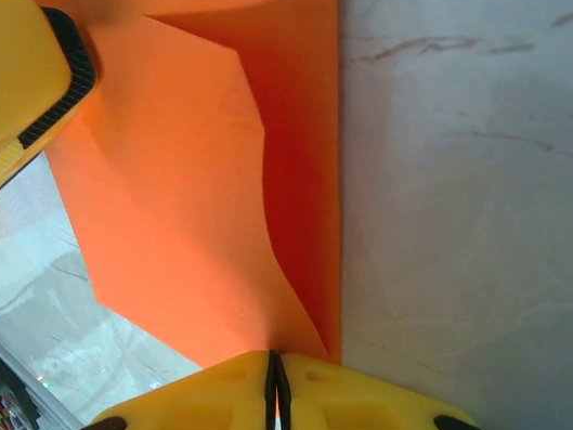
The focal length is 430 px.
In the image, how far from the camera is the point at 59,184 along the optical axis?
123 mm

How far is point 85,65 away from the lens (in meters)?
0.08

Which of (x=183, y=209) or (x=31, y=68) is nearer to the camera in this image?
(x=31, y=68)

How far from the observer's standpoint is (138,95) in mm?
80

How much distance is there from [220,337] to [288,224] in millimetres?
46

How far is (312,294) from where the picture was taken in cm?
7.5

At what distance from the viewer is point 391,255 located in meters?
0.06

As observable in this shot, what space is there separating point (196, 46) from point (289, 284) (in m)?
0.04

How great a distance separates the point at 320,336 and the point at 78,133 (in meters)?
0.07

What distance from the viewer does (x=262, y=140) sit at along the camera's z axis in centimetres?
6.6

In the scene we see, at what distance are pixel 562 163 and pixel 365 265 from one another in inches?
1.20

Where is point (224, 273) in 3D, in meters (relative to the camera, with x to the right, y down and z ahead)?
(-0.013, 0.012, 0.088)

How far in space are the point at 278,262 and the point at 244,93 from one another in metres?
0.03

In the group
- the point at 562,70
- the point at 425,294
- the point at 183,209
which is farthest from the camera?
the point at 183,209

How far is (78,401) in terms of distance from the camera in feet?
0.83

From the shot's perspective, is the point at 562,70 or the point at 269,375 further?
the point at 269,375

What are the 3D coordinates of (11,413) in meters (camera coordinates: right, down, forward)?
(-0.268, 0.193, 0.404)

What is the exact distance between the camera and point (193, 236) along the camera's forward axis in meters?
0.09

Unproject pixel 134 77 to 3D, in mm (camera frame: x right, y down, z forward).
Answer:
(-28, -26, 78)

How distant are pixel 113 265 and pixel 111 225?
0.02 metres

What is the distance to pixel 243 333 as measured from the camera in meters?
0.10

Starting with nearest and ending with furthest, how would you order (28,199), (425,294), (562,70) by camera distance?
(562,70) → (425,294) → (28,199)
